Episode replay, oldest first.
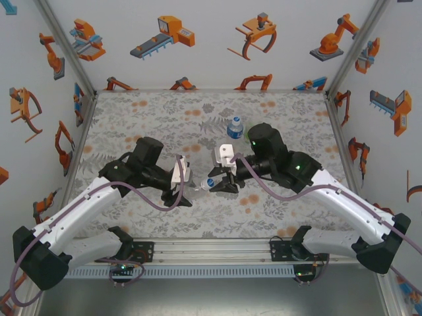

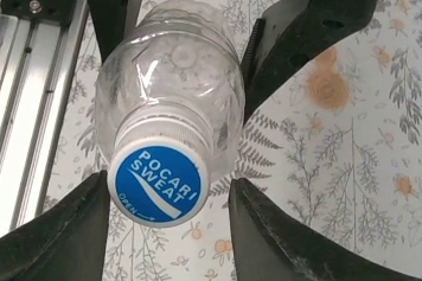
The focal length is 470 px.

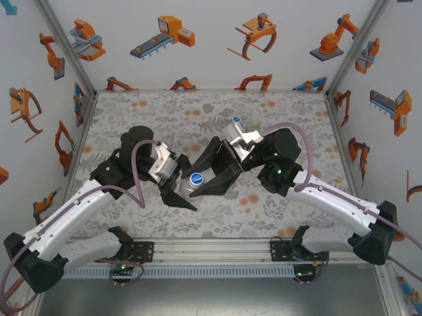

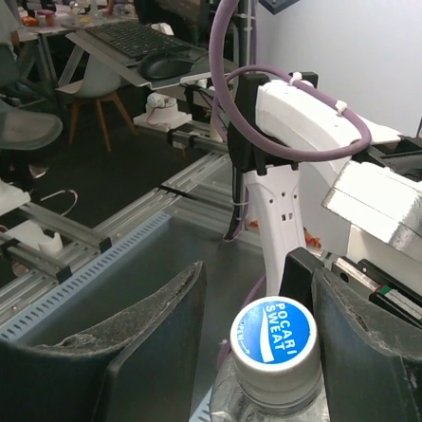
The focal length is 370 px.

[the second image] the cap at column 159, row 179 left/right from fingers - left by 2 mm
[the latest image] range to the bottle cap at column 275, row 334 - 121 mm
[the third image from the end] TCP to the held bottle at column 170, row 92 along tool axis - 28 mm
